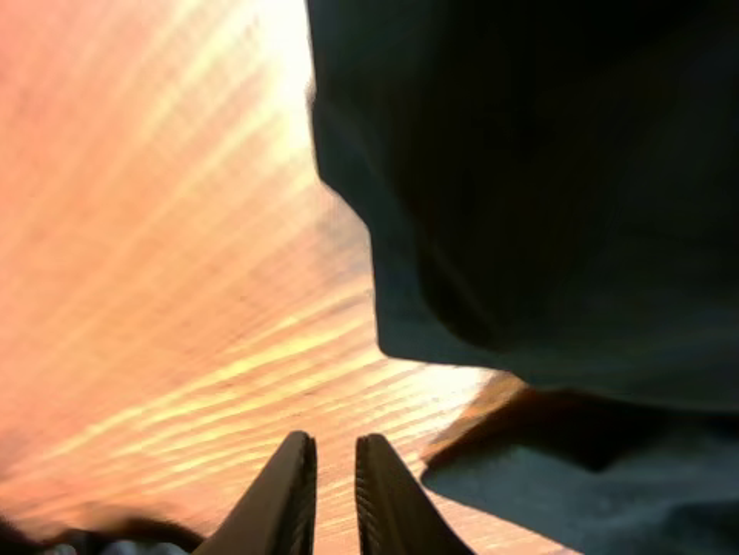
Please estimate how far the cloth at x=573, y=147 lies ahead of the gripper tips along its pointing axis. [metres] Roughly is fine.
0.04 m.
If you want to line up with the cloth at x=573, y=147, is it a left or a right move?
Right.
